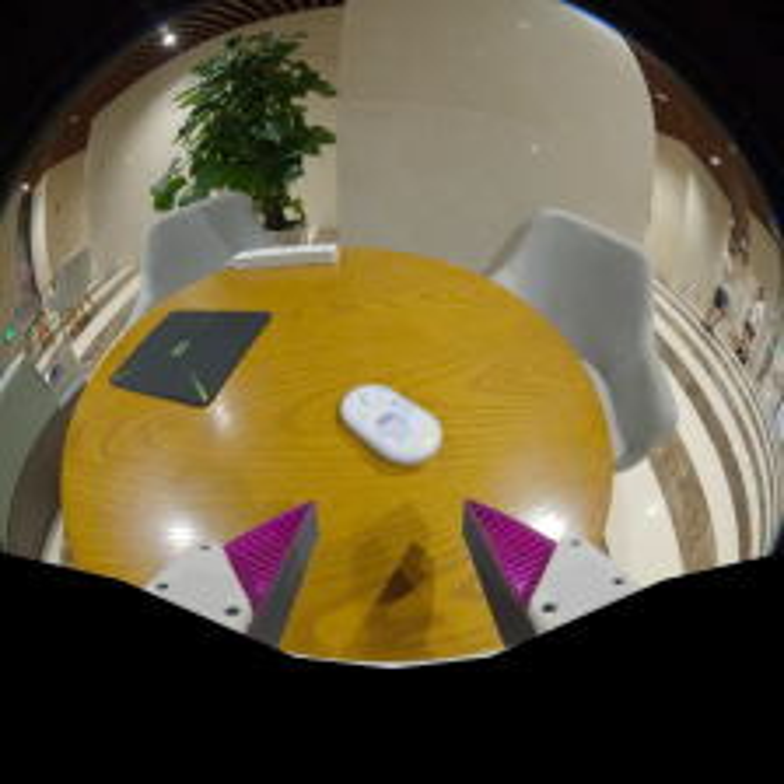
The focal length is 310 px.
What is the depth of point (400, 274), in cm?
54.8
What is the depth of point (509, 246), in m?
1.048
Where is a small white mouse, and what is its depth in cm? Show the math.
Pixel: (383, 418)
Endpoints: (372, 446), (408, 403)
Span in the image = sqrt((408 - 372)^2 + (446 - 403)^2) = 56 px
Real span ≈ 5.2 cm
Distance = focal length * real span / span in the image = 310 * 5.2 / 56 = 28.8 cm
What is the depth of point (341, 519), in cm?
23.1
